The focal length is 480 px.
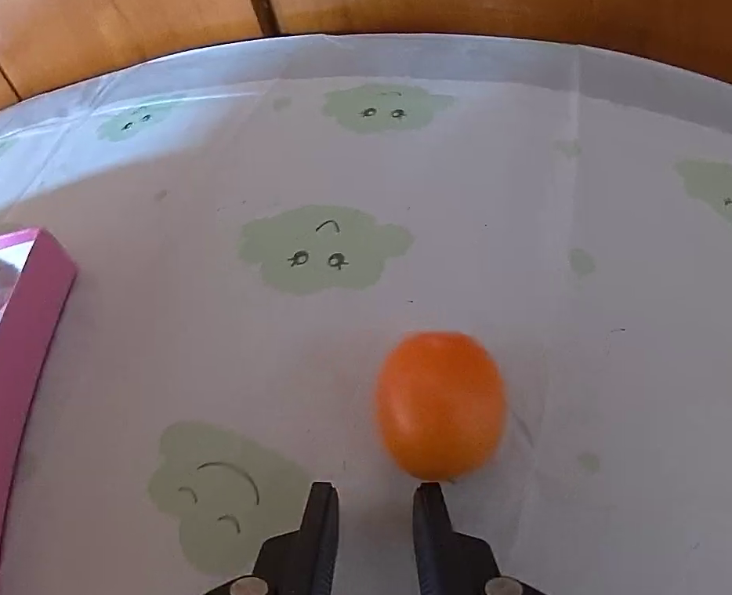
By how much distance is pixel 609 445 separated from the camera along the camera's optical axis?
12.2 cm

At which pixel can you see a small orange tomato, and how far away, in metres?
(439, 404), 0.111 metres

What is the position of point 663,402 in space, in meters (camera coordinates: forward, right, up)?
(0.126, 0.092, -0.029)

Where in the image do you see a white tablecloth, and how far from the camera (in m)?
(621, 230), 0.165 m

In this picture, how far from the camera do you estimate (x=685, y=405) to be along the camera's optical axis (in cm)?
12.4

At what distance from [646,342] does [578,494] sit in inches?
2.21

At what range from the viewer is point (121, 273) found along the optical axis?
7.72 inches

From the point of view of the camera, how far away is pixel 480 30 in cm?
28.4

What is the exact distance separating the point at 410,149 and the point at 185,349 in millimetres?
126

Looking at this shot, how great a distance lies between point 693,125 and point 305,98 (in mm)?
205

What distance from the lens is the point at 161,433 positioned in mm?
149

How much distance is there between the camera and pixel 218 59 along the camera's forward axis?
307mm

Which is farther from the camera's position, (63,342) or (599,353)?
(63,342)

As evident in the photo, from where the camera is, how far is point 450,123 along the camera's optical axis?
214mm

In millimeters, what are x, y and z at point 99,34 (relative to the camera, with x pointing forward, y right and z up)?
(358, -248, 259)

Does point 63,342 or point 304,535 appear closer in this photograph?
point 304,535

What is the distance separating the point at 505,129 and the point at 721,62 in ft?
0.613

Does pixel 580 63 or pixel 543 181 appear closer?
pixel 543 181

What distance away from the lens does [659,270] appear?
15.2 centimetres
